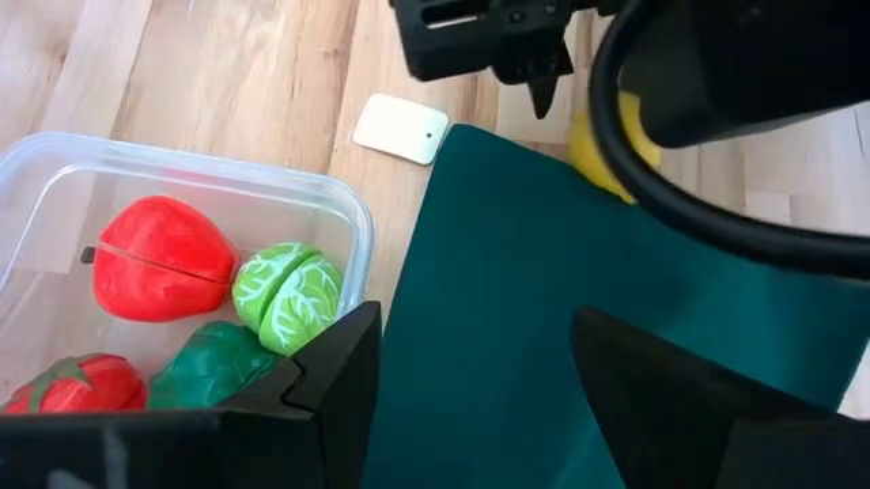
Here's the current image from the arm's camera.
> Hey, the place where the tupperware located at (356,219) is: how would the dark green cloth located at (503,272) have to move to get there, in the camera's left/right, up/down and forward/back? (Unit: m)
left by 0.067 m / up by 0.024 m / back by 0.058 m
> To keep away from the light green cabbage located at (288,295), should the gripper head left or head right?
right
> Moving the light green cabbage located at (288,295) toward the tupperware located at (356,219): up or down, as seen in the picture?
up
